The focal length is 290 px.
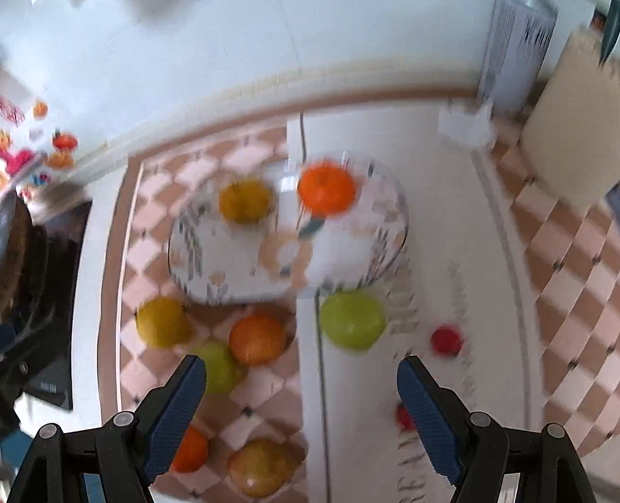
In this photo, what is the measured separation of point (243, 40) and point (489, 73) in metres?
0.332

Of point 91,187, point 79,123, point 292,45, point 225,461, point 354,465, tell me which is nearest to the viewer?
point 354,465

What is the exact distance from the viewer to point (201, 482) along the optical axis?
24.4cm

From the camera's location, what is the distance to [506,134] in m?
0.326

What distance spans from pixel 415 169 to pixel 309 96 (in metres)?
0.199

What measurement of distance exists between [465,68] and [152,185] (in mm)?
522

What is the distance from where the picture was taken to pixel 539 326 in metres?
0.238

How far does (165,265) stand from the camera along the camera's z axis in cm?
35.2

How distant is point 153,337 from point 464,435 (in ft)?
0.970

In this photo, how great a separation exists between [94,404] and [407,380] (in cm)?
45.0

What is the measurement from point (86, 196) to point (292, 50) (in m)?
0.470

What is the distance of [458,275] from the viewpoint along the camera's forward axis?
278mm

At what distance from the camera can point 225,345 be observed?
300 millimetres

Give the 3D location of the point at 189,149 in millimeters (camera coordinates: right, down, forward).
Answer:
(-189, -167, 419)

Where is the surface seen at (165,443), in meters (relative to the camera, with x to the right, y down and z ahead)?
(-0.043, 0.056, 0.065)

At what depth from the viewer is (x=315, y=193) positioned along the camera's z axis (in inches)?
11.18

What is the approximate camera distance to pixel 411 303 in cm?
27.9

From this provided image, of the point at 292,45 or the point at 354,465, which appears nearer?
the point at 354,465

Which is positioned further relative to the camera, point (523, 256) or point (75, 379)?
point (75, 379)

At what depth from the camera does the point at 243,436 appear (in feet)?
0.854

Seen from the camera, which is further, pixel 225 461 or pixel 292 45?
pixel 292 45

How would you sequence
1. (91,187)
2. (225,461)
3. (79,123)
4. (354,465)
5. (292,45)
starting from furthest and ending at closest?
(91,187)
(79,123)
(292,45)
(225,461)
(354,465)

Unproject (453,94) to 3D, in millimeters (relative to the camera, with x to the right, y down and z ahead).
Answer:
(221, -247, 365)
